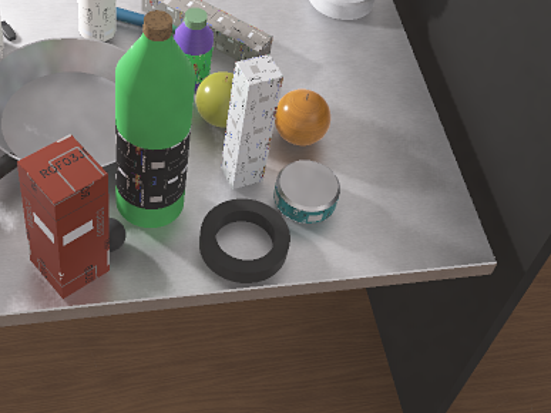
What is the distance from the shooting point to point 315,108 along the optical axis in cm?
127.7

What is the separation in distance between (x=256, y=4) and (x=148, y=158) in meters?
0.481

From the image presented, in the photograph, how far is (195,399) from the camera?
1739 millimetres

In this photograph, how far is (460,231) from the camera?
4.177ft

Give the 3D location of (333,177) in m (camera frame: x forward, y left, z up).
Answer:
(1.254, -0.077, 0.038)

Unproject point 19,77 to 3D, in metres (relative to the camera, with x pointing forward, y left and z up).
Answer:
(1.311, 0.353, 0.178)

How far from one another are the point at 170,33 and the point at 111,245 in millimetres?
292

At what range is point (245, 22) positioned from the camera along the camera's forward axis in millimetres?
1461

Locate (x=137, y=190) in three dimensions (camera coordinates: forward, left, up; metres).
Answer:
(1.150, 0.167, 0.020)

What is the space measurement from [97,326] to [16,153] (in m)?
0.630

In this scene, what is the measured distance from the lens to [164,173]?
1125 millimetres

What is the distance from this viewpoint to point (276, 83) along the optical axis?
1.126m

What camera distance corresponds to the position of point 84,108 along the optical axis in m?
1.308

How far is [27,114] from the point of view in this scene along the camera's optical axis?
128.9 cm

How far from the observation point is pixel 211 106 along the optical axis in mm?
1278
